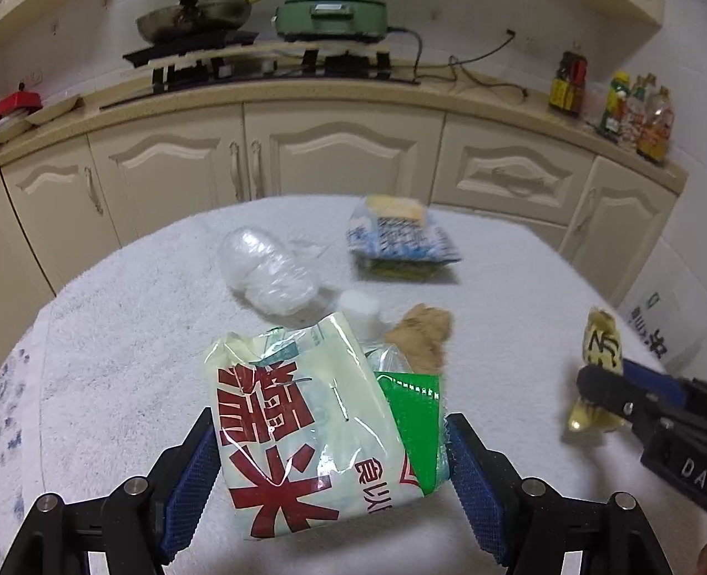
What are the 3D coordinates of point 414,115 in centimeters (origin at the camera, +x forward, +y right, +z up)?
(57.9, 11.4, 31.4)

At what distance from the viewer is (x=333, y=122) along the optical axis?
59.6cm

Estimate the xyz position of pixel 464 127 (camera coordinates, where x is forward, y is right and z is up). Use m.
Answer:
(0.585, 0.211, 0.301)

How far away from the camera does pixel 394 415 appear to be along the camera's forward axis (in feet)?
0.331

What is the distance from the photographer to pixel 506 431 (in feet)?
0.617

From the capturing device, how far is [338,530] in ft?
0.463

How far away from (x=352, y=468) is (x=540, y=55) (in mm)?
1294

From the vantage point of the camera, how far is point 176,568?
0.364ft

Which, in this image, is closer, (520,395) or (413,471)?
(413,471)

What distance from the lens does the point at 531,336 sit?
251mm

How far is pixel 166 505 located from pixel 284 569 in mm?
102

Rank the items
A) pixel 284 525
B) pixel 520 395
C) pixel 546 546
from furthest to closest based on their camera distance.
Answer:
pixel 520 395, pixel 284 525, pixel 546 546

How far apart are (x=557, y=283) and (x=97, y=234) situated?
3.267ft

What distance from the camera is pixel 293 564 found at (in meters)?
0.124

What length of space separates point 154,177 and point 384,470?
0.782 meters

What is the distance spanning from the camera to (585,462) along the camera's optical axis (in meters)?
0.168

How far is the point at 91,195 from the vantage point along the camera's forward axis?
668 millimetres

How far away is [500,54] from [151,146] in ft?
3.439

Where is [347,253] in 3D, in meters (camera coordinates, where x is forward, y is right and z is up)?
(0.319, -0.005, 0.031)

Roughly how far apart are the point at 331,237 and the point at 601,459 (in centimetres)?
30.1

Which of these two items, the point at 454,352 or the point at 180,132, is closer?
the point at 454,352

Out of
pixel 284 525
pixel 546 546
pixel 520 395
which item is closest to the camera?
pixel 546 546

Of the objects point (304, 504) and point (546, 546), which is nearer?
point (546, 546)
